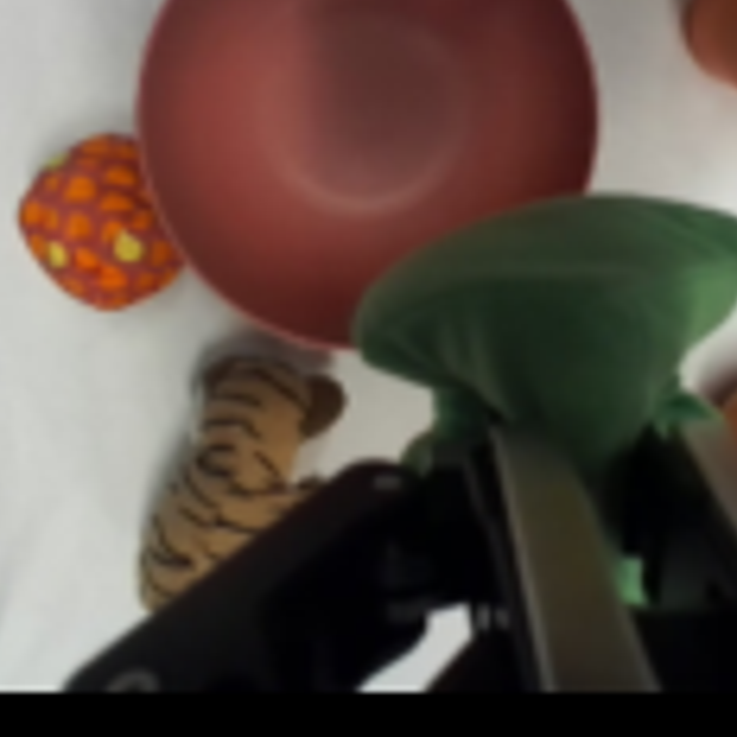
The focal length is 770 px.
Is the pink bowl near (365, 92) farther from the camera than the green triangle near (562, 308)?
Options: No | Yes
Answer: Yes
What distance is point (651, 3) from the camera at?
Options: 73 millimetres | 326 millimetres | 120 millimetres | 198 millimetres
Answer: 326 millimetres
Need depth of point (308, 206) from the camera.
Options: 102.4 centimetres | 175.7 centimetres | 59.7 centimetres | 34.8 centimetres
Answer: 34.8 centimetres
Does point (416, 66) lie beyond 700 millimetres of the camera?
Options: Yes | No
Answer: No
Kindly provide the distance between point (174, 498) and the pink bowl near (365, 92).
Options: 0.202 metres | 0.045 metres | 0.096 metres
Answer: 0.202 metres
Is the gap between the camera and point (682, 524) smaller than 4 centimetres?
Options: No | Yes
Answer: No
